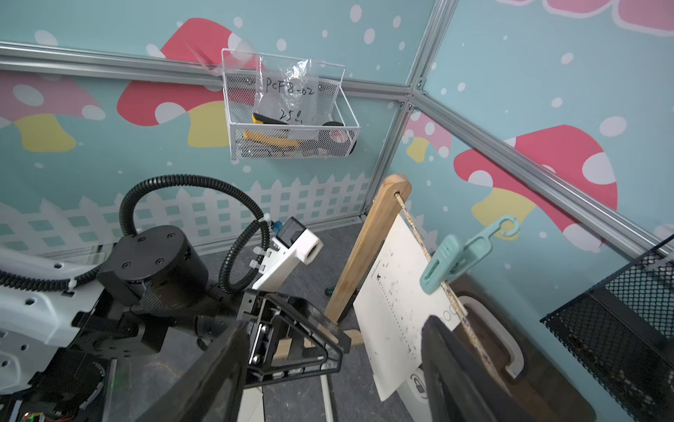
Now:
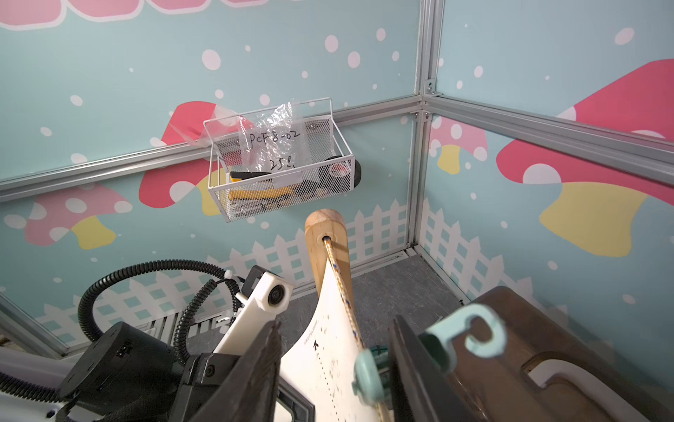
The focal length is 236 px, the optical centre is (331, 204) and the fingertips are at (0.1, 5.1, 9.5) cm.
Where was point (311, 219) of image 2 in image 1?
[393, 178]
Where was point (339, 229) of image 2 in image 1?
[408, 189]
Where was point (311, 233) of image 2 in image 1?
[392, 188]
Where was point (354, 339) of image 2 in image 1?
[425, 260]
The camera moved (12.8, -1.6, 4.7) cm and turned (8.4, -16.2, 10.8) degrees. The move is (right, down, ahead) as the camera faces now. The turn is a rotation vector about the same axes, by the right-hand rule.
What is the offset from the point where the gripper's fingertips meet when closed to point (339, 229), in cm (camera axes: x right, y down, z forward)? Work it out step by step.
Match in image 1: (408, 189)
Lens distortion: small
Corrected for the turn = (408, 189) rotated by (-8.4, 16.2, -10.8) degrees = (489, 201)
Shift in x = 489 - 339 = 150 px
Pixels from centre = 489 - 331 = 158 px
Depth = (focal length * move right - pixels from centre * move ahead) / shift = (236 * 12.8 - 158 * 4.7) / 150 = (3020.8 - 742.6) / 150 = 2278.2 / 150 = 15.2 cm
Right of the camera = (x - centre x) * depth / focal length = (339 - 331) * 15.2 / 236 = 0.5 cm
Down from the camera = (y - centre y) * depth / focal length = (229 - 204) * 15.2 / 236 = 1.6 cm
Offset = (right, down, depth) - fingertips = (0.5, 1.6, 15.2) - (0.1, 5.1, 9.5) = (0.4, -3.5, 5.7) cm
If I closed now, would that point be between the fingertips? no
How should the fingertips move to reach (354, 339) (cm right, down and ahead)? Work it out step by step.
Match in image 1: (425, 260)
Lens distortion: small
Corrected for the turn = (425, 260) rotated by (-8.4, 16.2, -10.8) degrees = (538, 282)
Shift in x = 538 - 354 = 184 px
Pixels from centre = 538 - 331 = 207 px
Depth = (focal length * move right - pixels from centre * move ahead) / shift = (236 * 12.8 - 207 * 4.7) / 184 = (3020.8 - 972.9) / 184 = 2047.9 / 184 = 11.1 cm
Right of the camera: about 1.1 cm
Down from the camera: about 5.9 cm
Offset = (right, down, depth) - fingertips = (1.1, 5.9, 11.1) - (0.1, 5.1, 9.5) = (1.0, 0.8, 1.6) cm
If I closed now, would that point be between the fingertips? maybe
